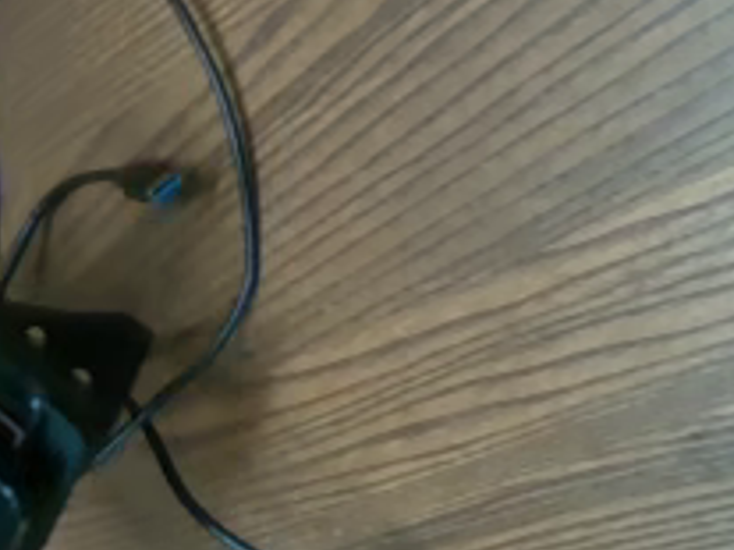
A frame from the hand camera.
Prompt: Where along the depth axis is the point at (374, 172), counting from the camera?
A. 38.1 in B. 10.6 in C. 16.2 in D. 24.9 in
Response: C. 16.2 in

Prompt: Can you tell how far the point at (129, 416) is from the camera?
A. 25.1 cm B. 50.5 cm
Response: B. 50.5 cm

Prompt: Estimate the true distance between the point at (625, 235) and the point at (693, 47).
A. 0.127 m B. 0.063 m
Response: B. 0.063 m

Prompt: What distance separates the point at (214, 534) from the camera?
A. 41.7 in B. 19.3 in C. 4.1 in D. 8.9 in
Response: B. 19.3 in

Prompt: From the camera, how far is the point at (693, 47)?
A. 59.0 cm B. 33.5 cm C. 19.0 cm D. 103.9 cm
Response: B. 33.5 cm

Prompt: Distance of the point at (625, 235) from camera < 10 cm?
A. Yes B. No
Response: B. No

